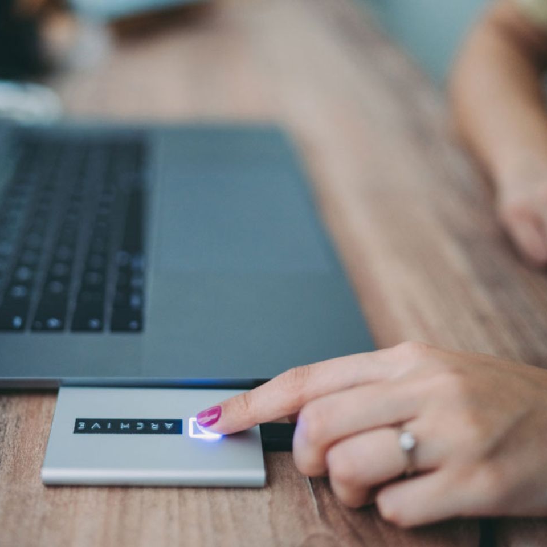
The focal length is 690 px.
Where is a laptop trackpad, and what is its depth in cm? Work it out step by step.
Position in the image: (235, 205)
Endpoints: (161, 170), (331, 255)
Span in pixels = √((331 − 161)² + (255 − 170)²) = 190 px
Real span ≈ 11.8 cm
Distance from the camera = focal length × real span ÷ span in pixels = 690 × 11.8 ÷ 190 = 42.9 cm
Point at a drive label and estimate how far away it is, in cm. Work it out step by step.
Position in the image: (127, 427)
Endpoints: (73, 425), (180, 427)
Span in pixels = √((180 − 73)² + (427 − 425)²) = 107 px
Real span ≈ 4.6 cm
Distance from the camera = focal length × real span ÷ span in pixels = 690 × 4.6 ÷ 107 = 29.7 cm
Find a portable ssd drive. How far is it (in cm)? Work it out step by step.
Position in the image: (147, 441)
Endpoints: (52, 431), (260, 451)
Span in pixels = √((260 − 52)² + (451 − 431)²) = 209 px
Real span ≈ 8.8 cm
Distance from the camera = focal length × real span ÷ span in pixels = 690 × 8.8 ÷ 209 = 29.1 cm
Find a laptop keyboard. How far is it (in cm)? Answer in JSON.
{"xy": [57, 247], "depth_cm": 38.5}
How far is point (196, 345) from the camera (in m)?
0.326
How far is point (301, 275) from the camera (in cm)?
37.1
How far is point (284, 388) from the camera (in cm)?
28.8
